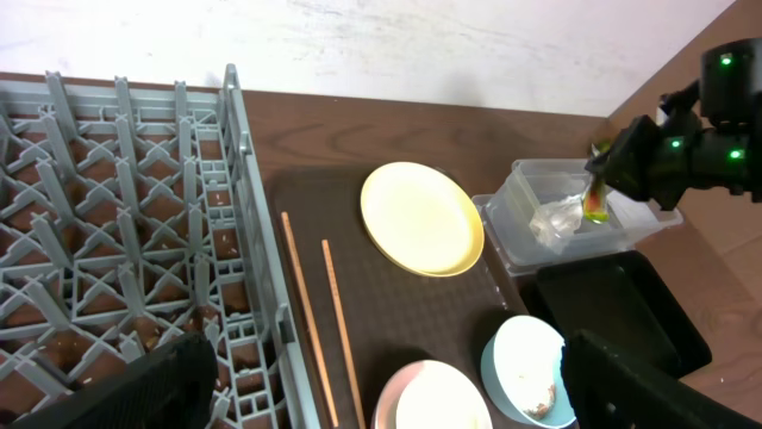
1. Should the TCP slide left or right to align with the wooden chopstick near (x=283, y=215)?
Left.
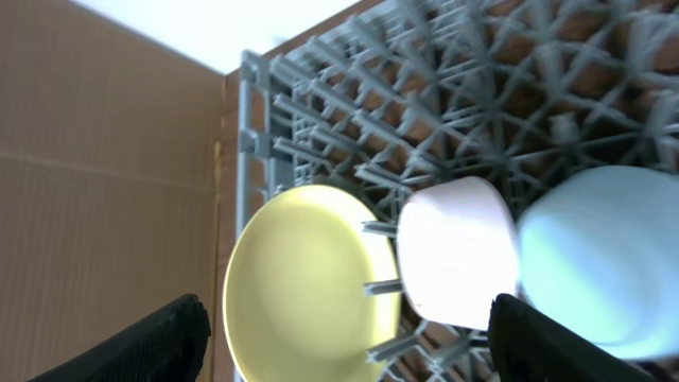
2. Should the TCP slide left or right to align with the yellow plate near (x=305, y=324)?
Left.
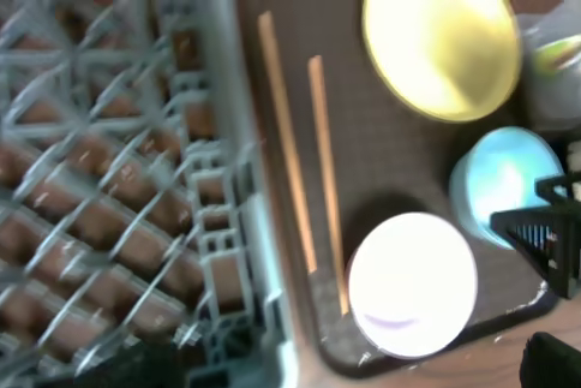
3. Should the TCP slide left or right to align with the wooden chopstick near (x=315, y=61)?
Left.
